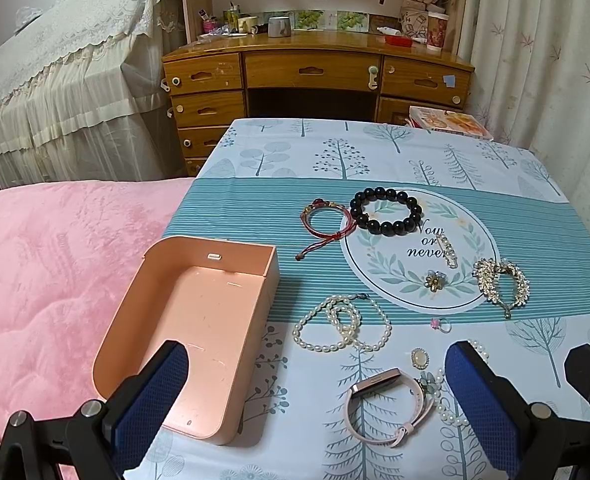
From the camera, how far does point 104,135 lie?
1.128 meters

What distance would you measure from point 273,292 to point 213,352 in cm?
8.2

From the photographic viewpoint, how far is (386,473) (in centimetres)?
17.7

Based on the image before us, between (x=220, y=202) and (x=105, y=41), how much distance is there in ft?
3.869

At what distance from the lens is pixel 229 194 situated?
1.375ft

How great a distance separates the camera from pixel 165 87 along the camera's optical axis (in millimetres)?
1078

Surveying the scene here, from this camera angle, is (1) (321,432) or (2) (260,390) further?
(2) (260,390)

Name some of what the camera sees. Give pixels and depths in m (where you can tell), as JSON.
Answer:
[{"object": "pearl necklace", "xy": [343, 324]}, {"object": "pink box", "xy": [195, 337], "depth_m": 0.268}]

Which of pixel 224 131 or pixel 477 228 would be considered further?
pixel 224 131

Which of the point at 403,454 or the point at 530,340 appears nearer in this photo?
the point at 403,454

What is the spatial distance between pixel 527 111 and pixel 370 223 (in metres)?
0.719

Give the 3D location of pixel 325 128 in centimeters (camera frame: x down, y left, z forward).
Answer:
(-21.1, -5.5, 55.1)

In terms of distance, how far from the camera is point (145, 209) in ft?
1.983

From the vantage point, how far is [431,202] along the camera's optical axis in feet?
1.294

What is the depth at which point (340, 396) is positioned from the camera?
0.745ft

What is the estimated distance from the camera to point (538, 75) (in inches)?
21.20

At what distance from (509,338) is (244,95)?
1142mm

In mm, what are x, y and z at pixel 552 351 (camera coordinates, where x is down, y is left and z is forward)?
(116, -276, 225)
